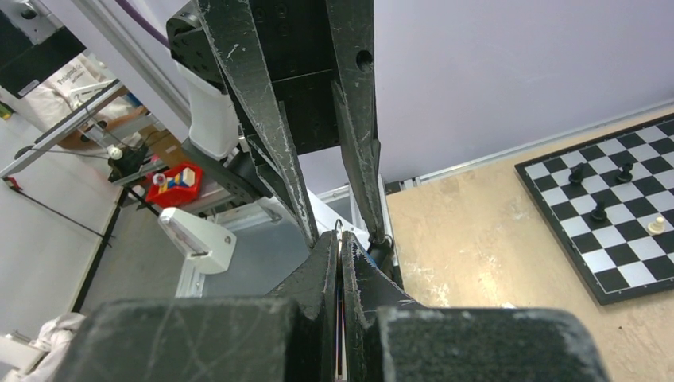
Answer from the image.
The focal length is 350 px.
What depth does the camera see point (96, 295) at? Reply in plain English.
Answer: The z-distance from the camera to point (96, 295) is 227.1 centimeters.
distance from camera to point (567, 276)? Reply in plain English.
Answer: Measured from the camera, point (567, 276) is 58.5 centimeters away.
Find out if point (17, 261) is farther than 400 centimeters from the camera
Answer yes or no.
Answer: no
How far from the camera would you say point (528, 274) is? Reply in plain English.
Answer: Measured from the camera, point (528, 274) is 61.1 centimeters away.
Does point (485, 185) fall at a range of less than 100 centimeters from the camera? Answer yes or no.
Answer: yes
